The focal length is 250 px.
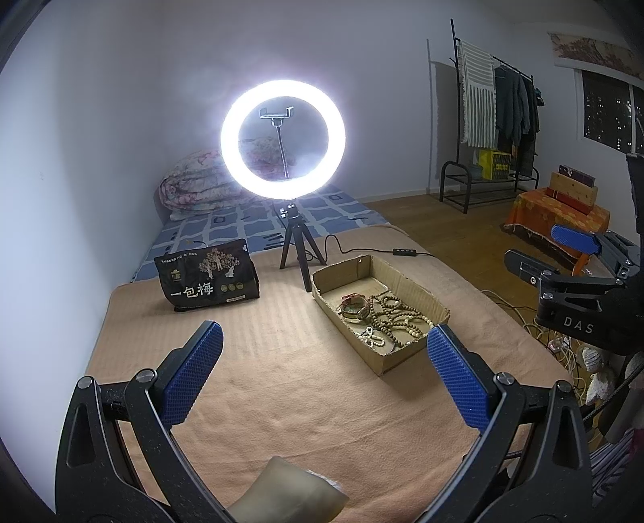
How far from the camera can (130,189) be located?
2.568 feet

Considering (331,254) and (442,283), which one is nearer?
(442,283)

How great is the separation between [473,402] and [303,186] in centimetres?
51.0

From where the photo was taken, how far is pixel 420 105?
176.2 cm

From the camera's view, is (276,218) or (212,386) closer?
(212,386)

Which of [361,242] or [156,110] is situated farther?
[156,110]

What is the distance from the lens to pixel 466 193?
167.6 cm

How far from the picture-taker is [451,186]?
7.341 ft

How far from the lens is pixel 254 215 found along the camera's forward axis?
1.104 m

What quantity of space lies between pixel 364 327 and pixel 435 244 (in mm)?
1120

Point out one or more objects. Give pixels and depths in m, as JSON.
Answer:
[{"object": "tripod", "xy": [302, 257], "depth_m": 0.585}, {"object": "shallow cardboard box", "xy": [406, 282], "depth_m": 0.499}, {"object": "black snack bag", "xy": [207, 277], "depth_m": 0.526}]

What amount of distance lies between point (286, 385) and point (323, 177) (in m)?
0.416

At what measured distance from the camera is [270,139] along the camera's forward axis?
3.869 feet

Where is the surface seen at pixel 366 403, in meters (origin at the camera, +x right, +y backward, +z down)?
(0.067, -0.327, 0.228)

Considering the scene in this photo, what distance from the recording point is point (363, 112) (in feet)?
5.474

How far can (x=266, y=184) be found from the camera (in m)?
0.508

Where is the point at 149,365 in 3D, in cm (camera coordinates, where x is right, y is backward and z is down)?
(-35.8, -37.9, 23.0)

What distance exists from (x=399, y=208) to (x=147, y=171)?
1767 mm
